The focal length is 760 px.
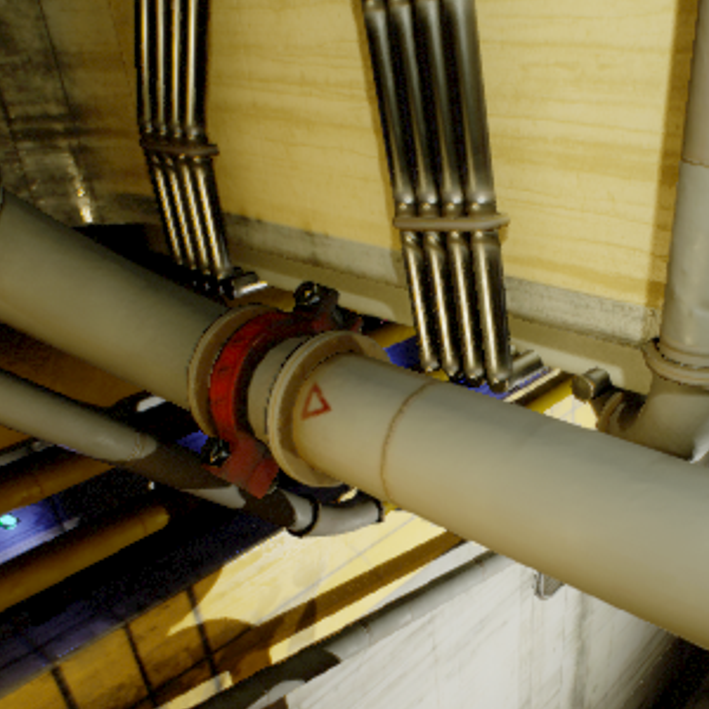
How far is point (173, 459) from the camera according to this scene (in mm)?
4572

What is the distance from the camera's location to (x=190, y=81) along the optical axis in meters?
3.50

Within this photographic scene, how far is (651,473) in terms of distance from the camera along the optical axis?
205 centimetres

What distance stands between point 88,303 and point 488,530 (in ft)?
6.76

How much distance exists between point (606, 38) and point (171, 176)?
2227 millimetres

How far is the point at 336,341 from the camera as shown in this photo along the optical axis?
120 inches

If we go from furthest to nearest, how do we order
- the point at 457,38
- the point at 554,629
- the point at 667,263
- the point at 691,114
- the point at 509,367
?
the point at 554,629 → the point at 509,367 → the point at 457,38 → the point at 667,263 → the point at 691,114

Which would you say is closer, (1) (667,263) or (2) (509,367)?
(1) (667,263)

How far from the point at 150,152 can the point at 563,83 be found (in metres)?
2.17

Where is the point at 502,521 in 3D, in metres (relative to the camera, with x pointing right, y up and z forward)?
(0.47, -0.52, 2.28)

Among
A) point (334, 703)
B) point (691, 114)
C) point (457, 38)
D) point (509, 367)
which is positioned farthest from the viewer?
point (334, 703)

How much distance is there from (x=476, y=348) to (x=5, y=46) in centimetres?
267

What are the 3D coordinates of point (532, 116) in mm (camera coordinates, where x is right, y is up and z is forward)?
(571, 714, 2444)

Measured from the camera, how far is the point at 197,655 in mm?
5502

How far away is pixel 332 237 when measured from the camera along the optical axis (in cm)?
334

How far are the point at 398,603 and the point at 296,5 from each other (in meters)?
4.72

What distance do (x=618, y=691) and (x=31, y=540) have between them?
36.4 ft

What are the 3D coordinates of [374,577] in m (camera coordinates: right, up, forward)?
(0.20, -2.04, 6.72)

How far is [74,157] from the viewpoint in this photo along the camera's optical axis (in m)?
4.28

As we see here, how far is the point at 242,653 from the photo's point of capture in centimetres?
580

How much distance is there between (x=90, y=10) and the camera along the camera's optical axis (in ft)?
13.1

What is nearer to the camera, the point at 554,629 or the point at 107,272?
the point at 107,272

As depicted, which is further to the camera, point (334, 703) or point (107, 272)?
point (334, 703)
